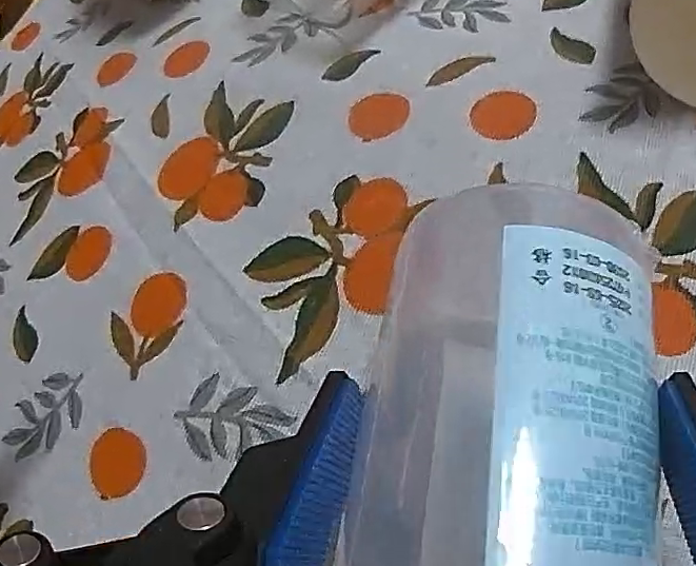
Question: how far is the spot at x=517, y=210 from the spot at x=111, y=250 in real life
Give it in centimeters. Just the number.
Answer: 15.2

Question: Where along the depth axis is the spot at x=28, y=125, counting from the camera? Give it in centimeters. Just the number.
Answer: 27.2

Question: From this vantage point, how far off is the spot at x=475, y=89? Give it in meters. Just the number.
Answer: 0.203

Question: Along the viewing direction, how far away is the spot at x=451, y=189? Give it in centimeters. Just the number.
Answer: 18.6

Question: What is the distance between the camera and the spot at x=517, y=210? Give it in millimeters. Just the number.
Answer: 113

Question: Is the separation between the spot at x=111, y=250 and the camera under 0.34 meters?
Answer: yes

